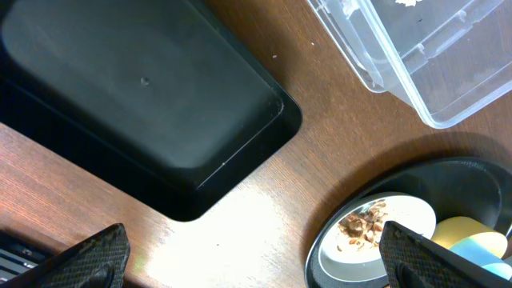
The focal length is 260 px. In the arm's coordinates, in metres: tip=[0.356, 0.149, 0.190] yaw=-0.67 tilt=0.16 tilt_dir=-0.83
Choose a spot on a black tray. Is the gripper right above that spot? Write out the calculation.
Black tray: at (138, 90)
Going straight down, the gripper lands at: (227, 88)
Offset right in the image ~ -0.090 m
Offset up in the image ~ 0.000 m
Image right, in the arm's axes = (cos(yaw), sin(yaw)) = (cos(-0.67), sin(-0.67)) = (0.784, -0.621)
Image up, in the arm's axes = (-sin(yaw), cos(yaw)) = (0.621, 0.784)
Move = offset right * image right + offset up * image up = -0.090 * (0.784, -0.621) + 0.000 * (0.621, 0.784) = (-0.071, 0.056) m
Goal = tip + move = (0.356, 0.149) + (-0.071, 0.056) = (0.285, 0.205) m
Length of the move = sqrt((-0.071)**2 + 0.056**2) = 0.090 m
Lined up (within 0.02 m)? 0.090 >= 0.02, so no
